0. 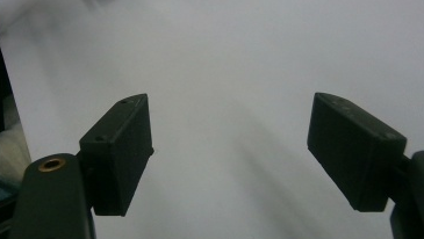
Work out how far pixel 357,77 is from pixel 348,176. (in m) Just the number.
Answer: 0.13
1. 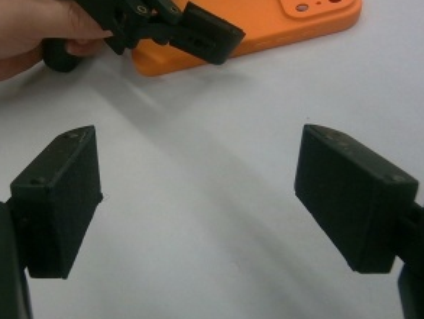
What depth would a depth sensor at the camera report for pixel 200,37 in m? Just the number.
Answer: 0.18
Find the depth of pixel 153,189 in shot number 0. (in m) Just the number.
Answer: 0.17
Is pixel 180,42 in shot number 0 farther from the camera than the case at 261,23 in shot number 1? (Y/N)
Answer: Y
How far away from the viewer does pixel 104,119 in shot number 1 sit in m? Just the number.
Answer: 0.21
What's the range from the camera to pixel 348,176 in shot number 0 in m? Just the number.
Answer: 0.08
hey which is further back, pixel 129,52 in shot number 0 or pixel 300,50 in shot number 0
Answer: pixel 129,52 in shot number 0
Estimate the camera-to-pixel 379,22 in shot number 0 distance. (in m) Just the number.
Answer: 0.20
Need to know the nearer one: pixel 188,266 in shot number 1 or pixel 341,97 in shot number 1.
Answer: pixel 188,266 in shot number 1
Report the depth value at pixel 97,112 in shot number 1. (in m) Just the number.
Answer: 0.21
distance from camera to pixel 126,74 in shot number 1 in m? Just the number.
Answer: 0.23
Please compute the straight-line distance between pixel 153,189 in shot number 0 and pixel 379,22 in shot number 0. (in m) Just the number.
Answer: 0.22
